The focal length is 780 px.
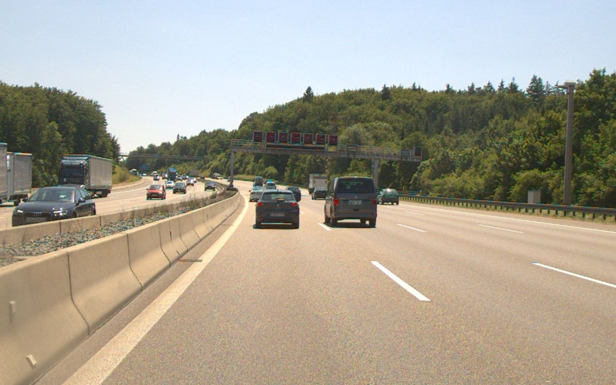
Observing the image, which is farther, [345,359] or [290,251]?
[290,251]

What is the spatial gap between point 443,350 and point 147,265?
653 cm

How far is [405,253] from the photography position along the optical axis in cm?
1866

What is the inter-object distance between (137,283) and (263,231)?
15.8 meters

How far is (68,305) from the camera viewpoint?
302 inches

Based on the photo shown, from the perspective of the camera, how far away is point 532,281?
13.1 meters

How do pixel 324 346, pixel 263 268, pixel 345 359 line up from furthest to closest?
1. pixel 263 268
2. pixel 324 346
3. pixel 345 359

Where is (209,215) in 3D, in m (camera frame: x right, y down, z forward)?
(-3.42, 0.77, 27.00)

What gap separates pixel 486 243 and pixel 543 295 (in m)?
10.9

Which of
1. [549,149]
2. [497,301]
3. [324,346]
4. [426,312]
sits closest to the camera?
[324,346]

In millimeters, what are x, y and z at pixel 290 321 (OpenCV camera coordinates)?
(-205, 1436, 9142)

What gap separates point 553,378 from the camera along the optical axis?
250 inches

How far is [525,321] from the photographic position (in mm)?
9218

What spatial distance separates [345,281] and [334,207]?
61.2 feet

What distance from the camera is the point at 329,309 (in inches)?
391

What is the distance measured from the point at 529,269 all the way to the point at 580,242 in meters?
8.85

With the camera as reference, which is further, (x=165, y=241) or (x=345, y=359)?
(x=165, y=241)

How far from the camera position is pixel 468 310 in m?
9.85

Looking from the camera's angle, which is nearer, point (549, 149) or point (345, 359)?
point (345, 359)

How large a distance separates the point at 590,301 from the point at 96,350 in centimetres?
688

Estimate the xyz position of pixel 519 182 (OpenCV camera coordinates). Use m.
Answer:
(18.10, -0.85, 66.96)

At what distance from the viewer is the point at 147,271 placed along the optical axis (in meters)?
12.2

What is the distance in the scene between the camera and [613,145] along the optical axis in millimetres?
54894
